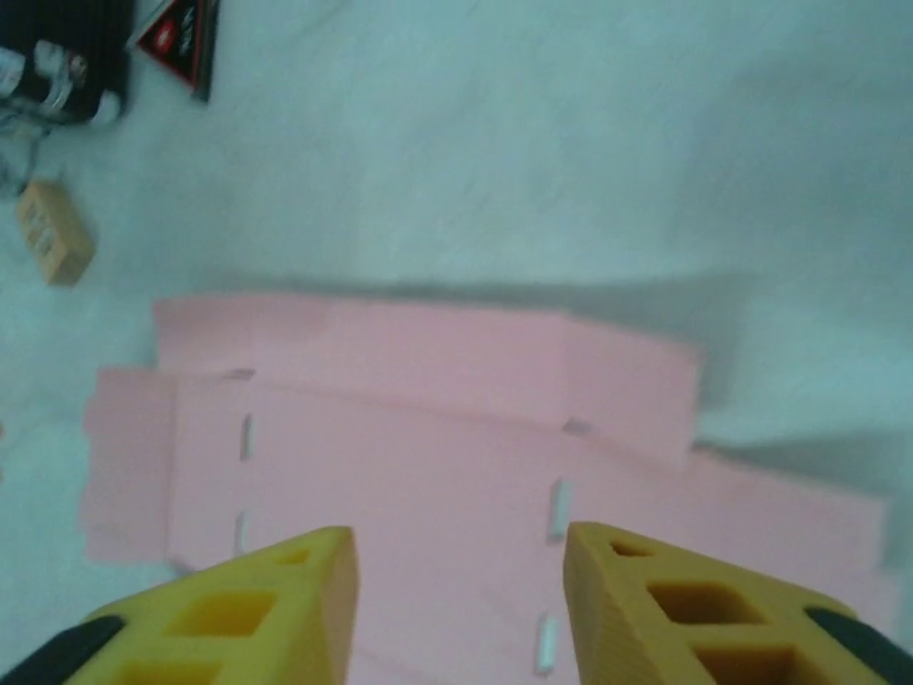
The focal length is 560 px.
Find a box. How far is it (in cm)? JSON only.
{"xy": [54, 234], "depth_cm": 31.0}
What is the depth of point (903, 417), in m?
0.143
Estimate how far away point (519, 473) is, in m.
0.192
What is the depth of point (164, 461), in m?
0.282
